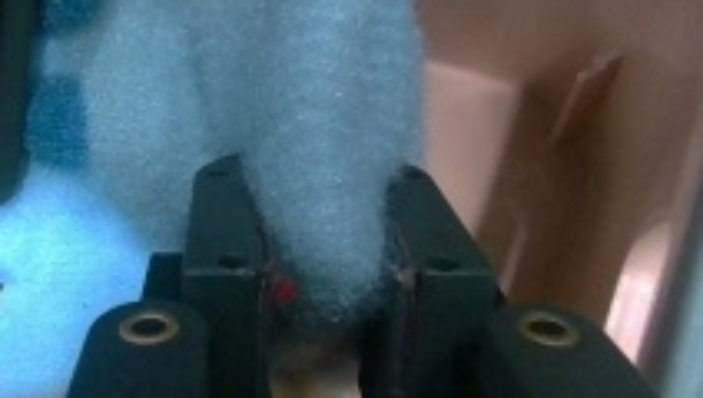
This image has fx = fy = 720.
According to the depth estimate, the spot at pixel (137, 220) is 9 centimeters from the camera.
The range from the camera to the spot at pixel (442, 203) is 9 centimeters.
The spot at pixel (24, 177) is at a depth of 9 centimeters.
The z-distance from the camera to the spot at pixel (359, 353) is 9 centimeters.
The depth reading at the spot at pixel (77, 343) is 9 centimeters.
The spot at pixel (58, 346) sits 9 centimeters from the camera.
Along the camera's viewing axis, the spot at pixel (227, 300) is 7 centimeters out.
